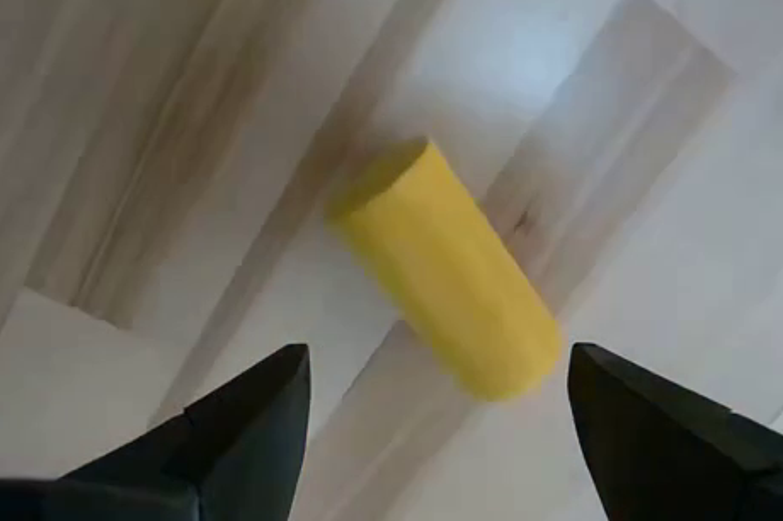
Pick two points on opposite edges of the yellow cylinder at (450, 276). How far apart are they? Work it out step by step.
Real size ≈ 2.8 cm
Edges: (401, 311), (501, 241)
Apparent size = √((501 - 401)² + (311 - 241)²) = 122 px
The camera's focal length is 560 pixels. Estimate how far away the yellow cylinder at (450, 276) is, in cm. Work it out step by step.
Depth = focal length × real size / apparent size = 560 × 2.8 / 122 = 12.9 cm
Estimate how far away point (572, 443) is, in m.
0.179
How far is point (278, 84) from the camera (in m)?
0.126
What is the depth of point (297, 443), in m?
0.096
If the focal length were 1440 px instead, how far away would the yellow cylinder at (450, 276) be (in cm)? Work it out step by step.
Depth = focal length × real size / apparent size = 1440 × 2.8 / 122 = 33.0 cm
